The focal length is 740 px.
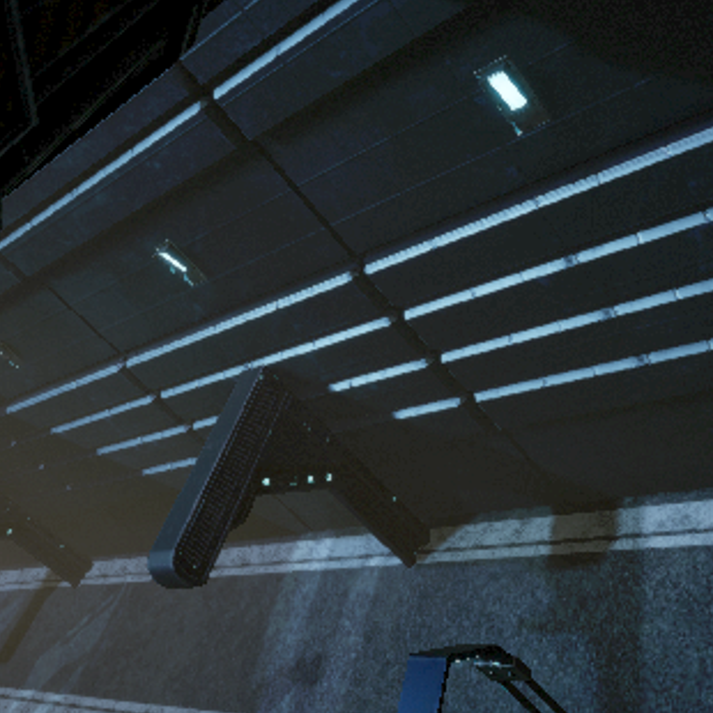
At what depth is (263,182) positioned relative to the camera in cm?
980

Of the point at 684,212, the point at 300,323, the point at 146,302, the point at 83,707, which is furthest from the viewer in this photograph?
the point at 83,707

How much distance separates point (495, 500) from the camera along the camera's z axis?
45.7 feet

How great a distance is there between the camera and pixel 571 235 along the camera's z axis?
8808 mm

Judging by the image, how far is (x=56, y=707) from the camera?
1890 centimetres

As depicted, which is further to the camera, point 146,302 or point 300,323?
point 146,302

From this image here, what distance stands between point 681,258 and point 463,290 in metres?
2.73

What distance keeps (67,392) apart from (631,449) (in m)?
10.8

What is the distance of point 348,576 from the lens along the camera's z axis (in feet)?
51.2

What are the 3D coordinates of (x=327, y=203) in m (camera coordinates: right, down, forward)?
(-0.40, -2.11, 9.76)

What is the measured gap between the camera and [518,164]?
8.49 metres

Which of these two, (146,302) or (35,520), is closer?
(146,302)

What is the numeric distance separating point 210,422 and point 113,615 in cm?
830

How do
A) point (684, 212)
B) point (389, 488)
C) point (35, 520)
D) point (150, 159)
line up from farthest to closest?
point (35, 520) > point (389, 488) > point (150, 159) > point (684, 212)

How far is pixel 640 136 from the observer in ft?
25.7

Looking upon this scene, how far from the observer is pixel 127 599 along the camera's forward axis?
20.1 m

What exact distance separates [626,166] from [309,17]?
3.87 meters

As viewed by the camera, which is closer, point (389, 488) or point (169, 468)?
point (389, 488)

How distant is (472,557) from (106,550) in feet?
40.7

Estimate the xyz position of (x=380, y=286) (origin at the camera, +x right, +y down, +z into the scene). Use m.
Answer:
(0.32, -1.04, 10.37)

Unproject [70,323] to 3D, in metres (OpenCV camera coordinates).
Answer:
(-5.49, -0.69, 13.83)

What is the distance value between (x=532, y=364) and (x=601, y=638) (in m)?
4.07

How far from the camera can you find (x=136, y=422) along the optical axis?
15.4 metres
